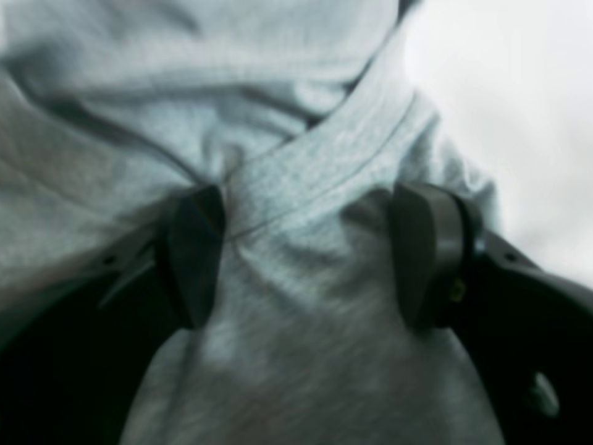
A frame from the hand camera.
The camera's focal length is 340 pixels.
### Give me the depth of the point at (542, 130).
15.8 centimeters

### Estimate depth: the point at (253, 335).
10.7 centimeters

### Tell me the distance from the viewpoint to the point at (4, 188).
12.2 centimeters

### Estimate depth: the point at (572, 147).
15.5 centimeters

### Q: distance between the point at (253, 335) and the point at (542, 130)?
16.5 centimeters

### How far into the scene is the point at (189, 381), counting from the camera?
10.4 centimeters

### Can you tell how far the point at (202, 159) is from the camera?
11.8 centimeters

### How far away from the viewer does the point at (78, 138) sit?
12.1 centimeters

